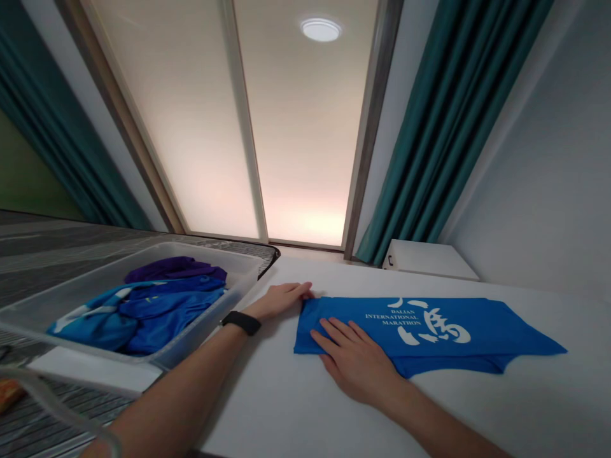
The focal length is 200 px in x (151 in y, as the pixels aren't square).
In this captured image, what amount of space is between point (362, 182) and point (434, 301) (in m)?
1.09

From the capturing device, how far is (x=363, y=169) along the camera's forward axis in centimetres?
126.5

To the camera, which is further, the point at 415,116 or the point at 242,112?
the point at 242,112

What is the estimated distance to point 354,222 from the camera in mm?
1523

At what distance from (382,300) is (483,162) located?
130.6 cm

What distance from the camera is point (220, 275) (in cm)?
58.8

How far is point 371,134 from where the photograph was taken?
113.6 cm

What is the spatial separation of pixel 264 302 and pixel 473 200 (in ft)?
4.82

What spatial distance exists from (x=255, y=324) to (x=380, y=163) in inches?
47.45

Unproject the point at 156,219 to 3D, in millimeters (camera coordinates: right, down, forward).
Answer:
(-1455, -124, 2301)

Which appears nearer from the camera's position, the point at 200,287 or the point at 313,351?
the point at 313,351

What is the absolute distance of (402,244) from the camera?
122.8 centimetres

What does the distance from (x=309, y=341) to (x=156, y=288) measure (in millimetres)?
367

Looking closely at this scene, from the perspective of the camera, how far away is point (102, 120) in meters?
1.62

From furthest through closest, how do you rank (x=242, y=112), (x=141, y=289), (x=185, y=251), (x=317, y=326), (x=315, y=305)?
(x=242, y=112), (x=185, y=251), (x=141, y=289), (x=315, y=305), (x=317, y=326)

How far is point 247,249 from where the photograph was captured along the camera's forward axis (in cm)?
103.9

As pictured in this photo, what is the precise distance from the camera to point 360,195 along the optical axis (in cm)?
136.0

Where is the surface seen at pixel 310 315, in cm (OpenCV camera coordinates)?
(1.4, 23.5, 40.6)

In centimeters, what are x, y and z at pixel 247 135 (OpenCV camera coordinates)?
(-37.0, -83.9, 144.8)

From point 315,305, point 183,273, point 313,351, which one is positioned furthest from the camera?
point 183,273

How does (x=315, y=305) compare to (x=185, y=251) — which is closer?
(x=315, y=305)

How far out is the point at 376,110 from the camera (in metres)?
1.06

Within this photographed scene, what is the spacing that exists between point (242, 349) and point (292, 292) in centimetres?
13.3
